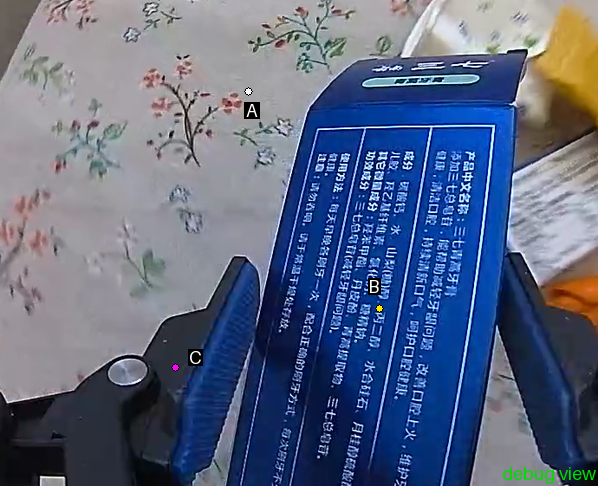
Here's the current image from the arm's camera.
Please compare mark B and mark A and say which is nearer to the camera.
Of mark B and mark A, nearest the camera position is mark B.
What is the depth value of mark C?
Judging by eye, mark C is 8.7 cm from the camera.
